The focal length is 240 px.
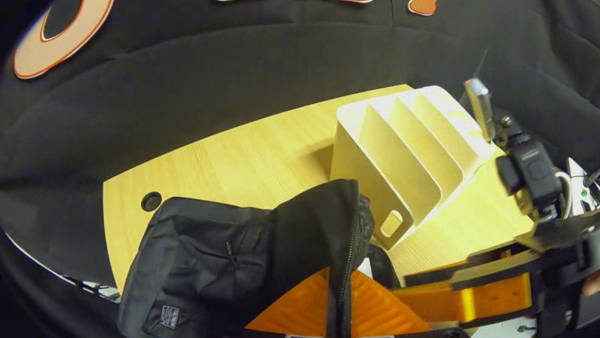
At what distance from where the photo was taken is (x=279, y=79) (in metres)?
0.58

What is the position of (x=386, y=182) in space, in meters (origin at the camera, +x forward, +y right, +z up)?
(0.359, 0.136, -0.024)

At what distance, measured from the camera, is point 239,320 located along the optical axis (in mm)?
283

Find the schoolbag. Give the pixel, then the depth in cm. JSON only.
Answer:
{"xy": [208, 263], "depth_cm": 34.1}

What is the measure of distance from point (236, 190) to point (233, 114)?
0.24 meters

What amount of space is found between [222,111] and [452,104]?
60.0 centimetres

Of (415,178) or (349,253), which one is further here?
(415,178)

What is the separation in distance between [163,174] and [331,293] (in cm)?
57.0

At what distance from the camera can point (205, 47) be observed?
0.39m

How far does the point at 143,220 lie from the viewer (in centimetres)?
45.3

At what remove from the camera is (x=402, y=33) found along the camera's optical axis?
561 mm

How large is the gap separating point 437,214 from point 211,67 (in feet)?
2.10

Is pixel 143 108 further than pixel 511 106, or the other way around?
pixel 511 106

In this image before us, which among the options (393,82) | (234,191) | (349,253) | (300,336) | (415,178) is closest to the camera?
(300,336)

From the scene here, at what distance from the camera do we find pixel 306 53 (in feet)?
1.73

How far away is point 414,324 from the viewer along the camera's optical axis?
0.226ft

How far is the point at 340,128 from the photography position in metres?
0.41

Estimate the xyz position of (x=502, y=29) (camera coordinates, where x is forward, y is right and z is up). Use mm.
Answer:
(445, 663, 575)
